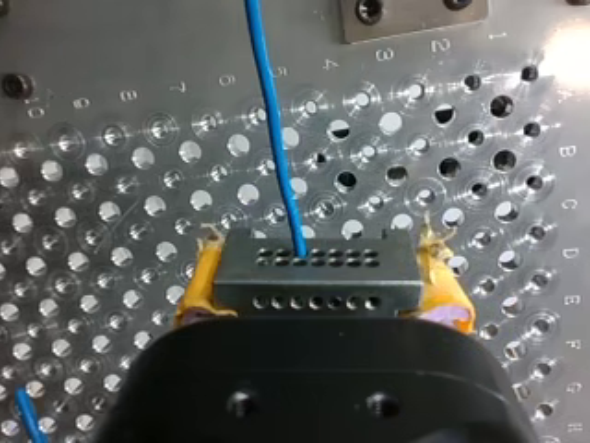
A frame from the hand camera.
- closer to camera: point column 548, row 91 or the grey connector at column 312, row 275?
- the grey connector at column 312, row 275
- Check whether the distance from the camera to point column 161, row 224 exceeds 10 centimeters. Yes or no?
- yes
